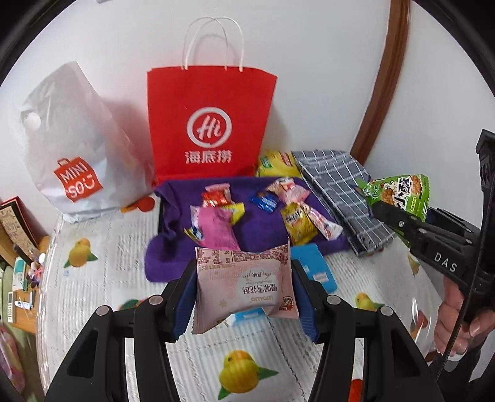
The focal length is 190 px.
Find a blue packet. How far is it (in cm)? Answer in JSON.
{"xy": [265, 200], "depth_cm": 40.8}
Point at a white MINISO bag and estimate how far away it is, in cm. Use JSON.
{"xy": [93, 168], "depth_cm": 25.2}
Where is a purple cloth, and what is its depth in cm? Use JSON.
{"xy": [260, 231], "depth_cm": 36.7}
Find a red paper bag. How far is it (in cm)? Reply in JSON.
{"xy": [208, 113], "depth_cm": 30.7}
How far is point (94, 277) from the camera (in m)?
0.238
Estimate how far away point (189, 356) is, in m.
0.195
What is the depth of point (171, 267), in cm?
25.2
